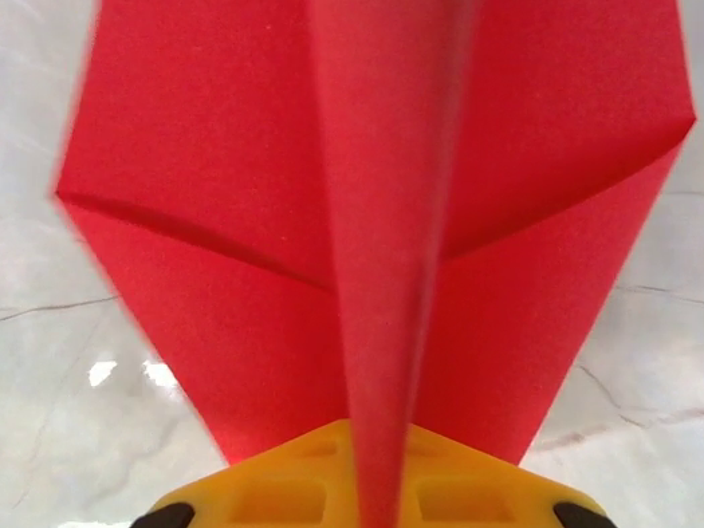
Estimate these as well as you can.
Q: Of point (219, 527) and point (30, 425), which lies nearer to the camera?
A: point (219, 527)
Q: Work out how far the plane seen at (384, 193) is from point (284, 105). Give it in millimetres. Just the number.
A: 18
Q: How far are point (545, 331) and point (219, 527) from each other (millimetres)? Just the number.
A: 55
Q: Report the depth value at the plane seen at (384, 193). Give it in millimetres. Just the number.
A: 73
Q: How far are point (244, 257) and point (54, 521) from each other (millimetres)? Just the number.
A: 75
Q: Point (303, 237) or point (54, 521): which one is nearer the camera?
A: point (303, 237)
